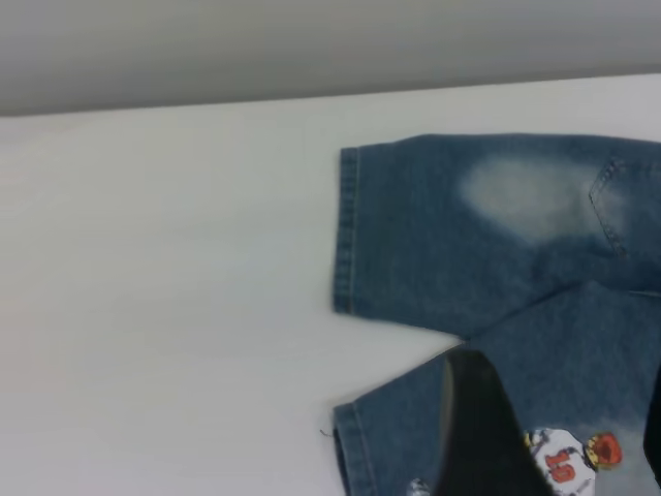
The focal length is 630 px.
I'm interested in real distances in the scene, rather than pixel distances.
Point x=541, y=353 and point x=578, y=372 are 0.031 m apart.
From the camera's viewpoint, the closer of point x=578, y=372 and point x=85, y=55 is point x=578, y=372.
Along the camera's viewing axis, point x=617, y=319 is 0.529 m out.
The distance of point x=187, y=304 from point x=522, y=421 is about 0.291 m.
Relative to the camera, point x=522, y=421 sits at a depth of 0.488 m.
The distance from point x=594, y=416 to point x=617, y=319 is 0.087 m.
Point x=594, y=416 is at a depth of 0.491 m.
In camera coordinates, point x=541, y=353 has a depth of 0.514 m.
